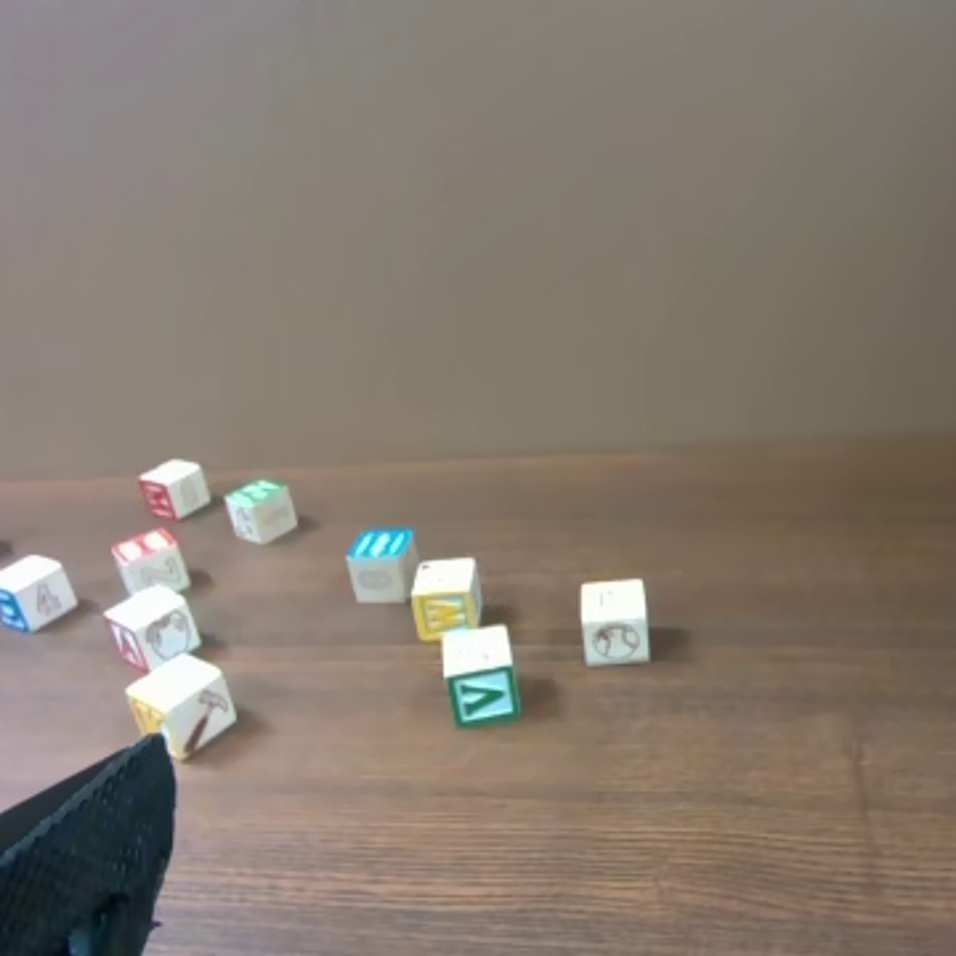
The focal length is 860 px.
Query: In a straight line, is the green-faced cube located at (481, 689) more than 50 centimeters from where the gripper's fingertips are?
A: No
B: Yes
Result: A
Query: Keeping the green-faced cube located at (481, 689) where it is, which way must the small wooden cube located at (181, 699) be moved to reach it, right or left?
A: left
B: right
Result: B
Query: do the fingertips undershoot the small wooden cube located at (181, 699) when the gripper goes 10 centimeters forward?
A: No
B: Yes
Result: B
